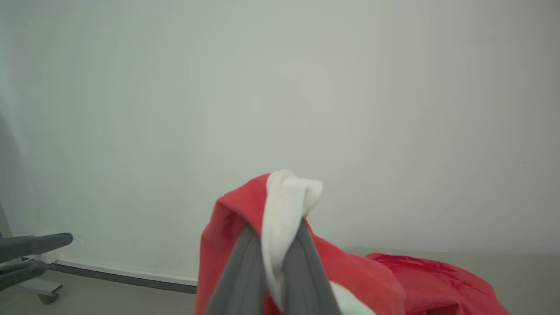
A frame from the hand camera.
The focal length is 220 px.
Prompt: From this vantage point, how far off is the point at (499, 251)?
A. 296 mm B. 1149 mm C. 583 mm D. 2261 mm
Response: C

Prompt: camera to the point at (486, 158) distance pls
A. 290 mm B. 527 mm C. 159 mm
Response: B

Prompt: what depth is the point at (227, 82) at
A. 573 mm B. 1217 mm C. 270 mm D. 127 mm
Response: A

